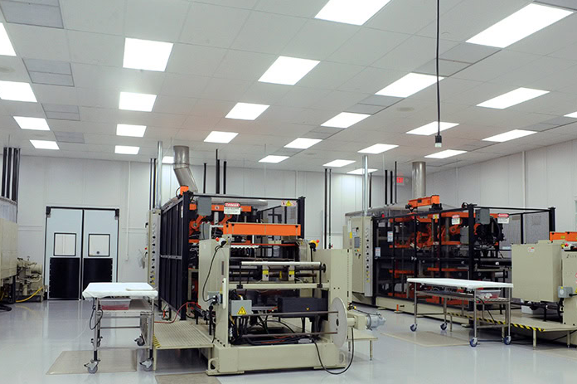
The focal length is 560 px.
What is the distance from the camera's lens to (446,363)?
6020mm

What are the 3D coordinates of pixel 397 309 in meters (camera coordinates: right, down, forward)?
(2.19, 2.36, 11.14)

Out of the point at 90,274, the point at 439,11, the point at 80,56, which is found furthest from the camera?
the point at 90,274

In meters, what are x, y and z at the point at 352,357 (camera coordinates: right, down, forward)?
(0.70, 1.81, 6.07)

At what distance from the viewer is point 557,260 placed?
715 centimetres

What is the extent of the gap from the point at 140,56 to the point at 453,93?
180 inches

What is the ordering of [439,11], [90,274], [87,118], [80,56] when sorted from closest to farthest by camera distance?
1. [439,11]
2. [80,56]
3. [87,118]
4. [90,274]

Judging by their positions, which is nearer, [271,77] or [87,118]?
[271,77]

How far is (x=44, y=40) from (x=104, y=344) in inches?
147

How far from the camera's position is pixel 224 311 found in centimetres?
555

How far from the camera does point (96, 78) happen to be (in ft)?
26.7

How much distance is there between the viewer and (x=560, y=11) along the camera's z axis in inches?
225

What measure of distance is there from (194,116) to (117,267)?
6.07 meters

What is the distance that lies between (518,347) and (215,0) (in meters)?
5.50

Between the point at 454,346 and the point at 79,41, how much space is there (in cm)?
590

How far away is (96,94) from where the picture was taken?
8884mm

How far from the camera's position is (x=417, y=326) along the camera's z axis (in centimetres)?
901

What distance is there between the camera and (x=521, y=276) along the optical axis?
7690 millimetres

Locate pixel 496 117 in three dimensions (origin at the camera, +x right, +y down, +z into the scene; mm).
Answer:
(3697, -1324, 9871)

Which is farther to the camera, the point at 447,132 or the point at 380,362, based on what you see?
the point at 447,132

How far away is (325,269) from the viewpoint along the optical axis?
5.98 m

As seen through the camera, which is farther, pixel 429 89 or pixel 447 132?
pixel 447 132

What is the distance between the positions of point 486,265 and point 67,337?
6.56m
